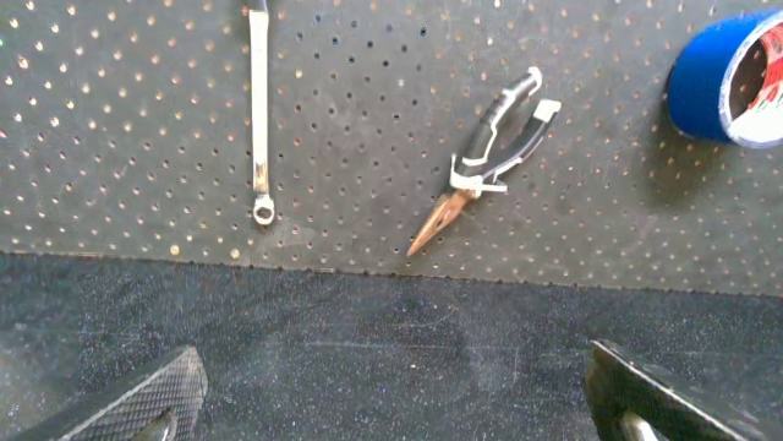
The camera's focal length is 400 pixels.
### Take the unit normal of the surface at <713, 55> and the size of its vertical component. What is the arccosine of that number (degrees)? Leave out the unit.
72

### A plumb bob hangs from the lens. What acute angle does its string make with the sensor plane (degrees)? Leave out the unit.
32

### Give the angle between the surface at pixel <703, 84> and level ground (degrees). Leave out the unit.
84

